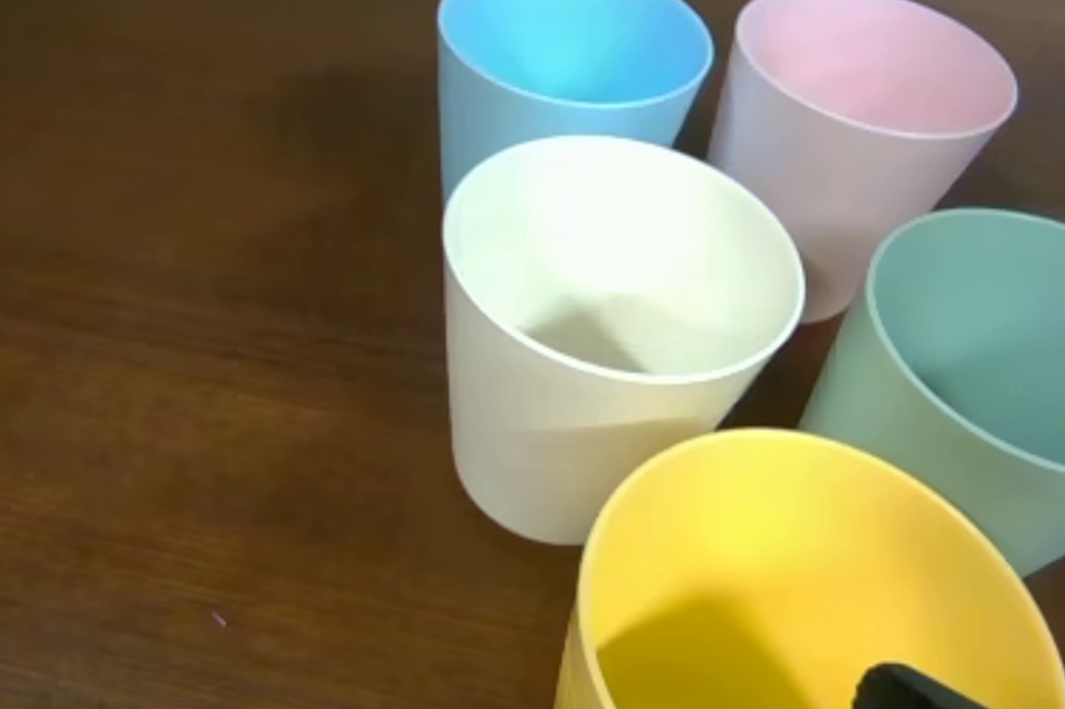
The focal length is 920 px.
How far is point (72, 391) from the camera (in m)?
0.27
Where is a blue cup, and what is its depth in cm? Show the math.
Location: (572, 43)
Endpoints: (443, 87), (704, 26)
Span in pixels = sqrt((704 - 443)^2 + (87 - 26)^2) = 268 px
Actual span: about 7.7 cm
Distance = focal length * actual span / span in pixels = 920 * 7.7 / 268 = 26.4 cm
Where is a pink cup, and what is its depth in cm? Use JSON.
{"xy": [879, 91], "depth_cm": 28.4}
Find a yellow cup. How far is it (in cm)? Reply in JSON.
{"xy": [786, 566], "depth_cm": 18.4}
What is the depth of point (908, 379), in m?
0.18
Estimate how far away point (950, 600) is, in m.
0.16
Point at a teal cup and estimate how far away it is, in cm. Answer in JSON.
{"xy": [1035, 377], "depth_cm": 23.0}
